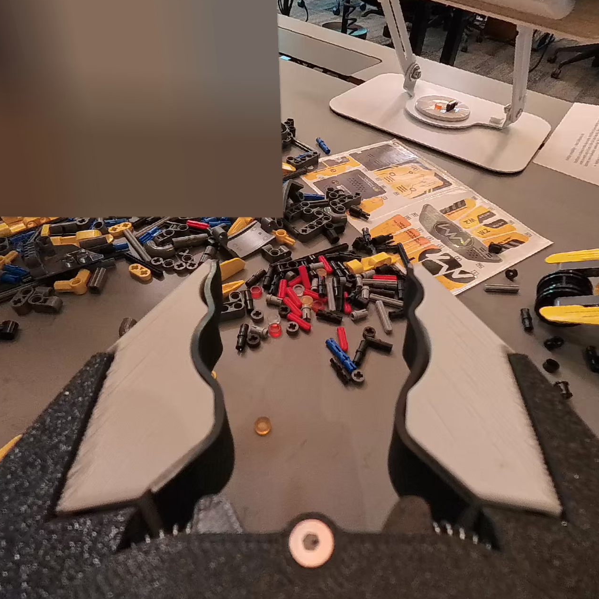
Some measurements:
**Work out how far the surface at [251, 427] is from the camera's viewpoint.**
18.7 centimeters.

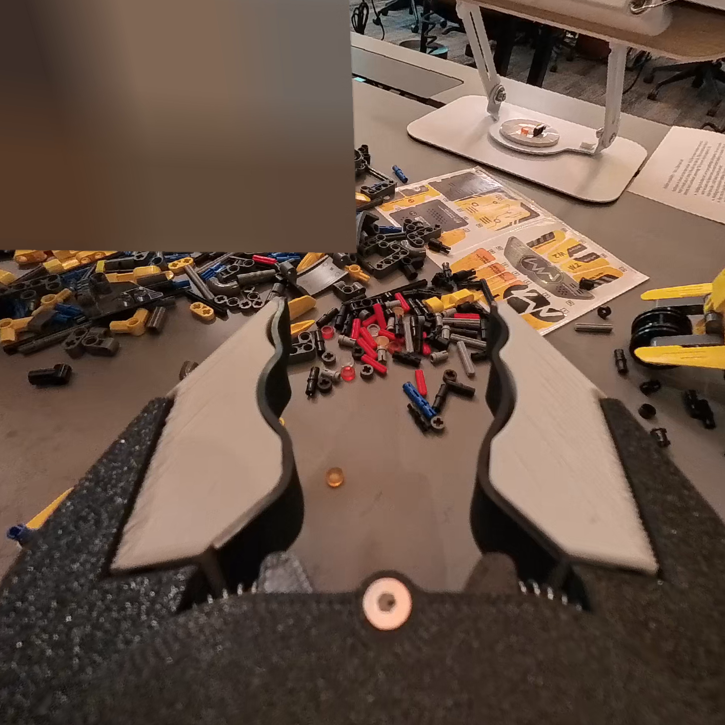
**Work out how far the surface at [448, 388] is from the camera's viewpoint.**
21.7 centimeters.

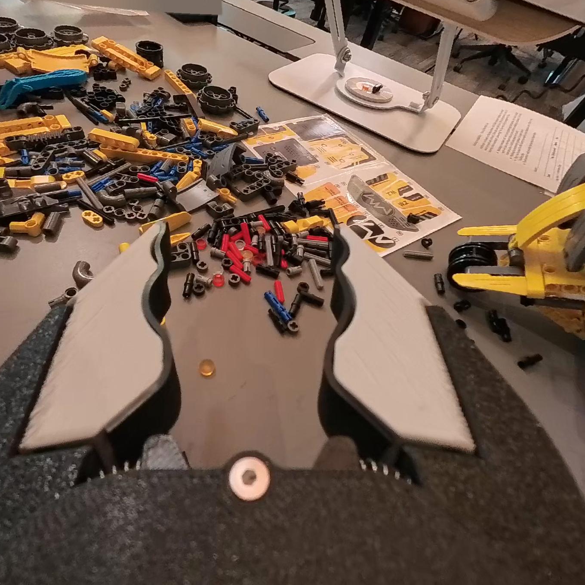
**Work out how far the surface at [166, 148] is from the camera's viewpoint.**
27.9 centimeters.

